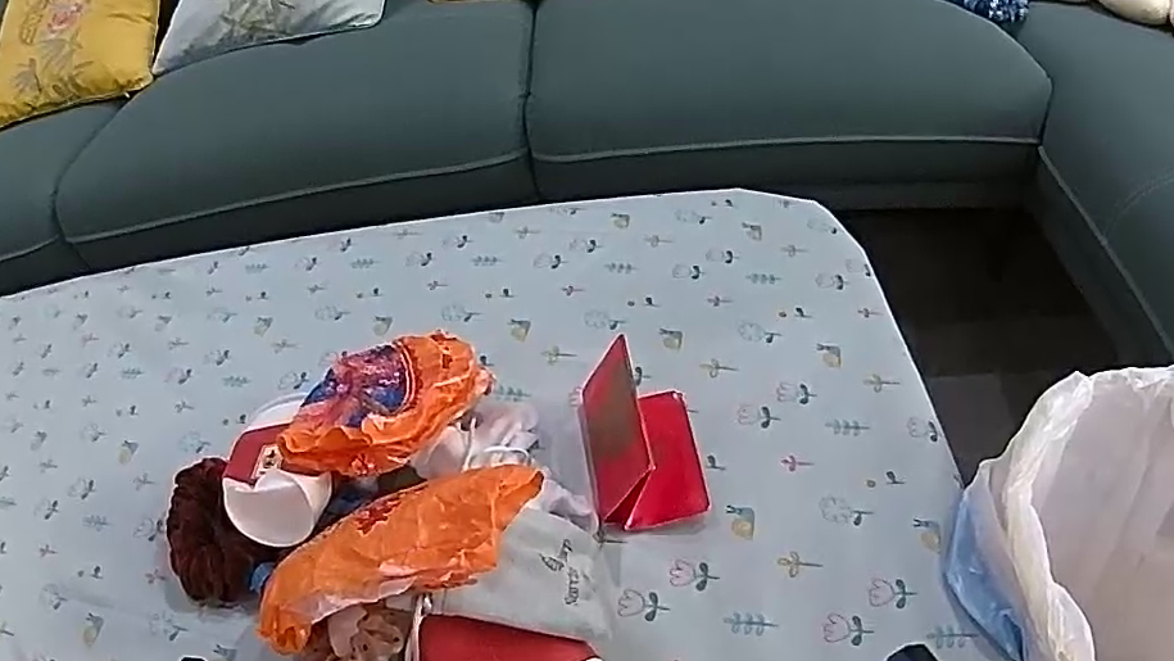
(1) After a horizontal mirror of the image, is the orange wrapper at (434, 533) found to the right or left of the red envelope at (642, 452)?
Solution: Right.
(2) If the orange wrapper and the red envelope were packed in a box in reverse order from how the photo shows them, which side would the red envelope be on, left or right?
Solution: Left.
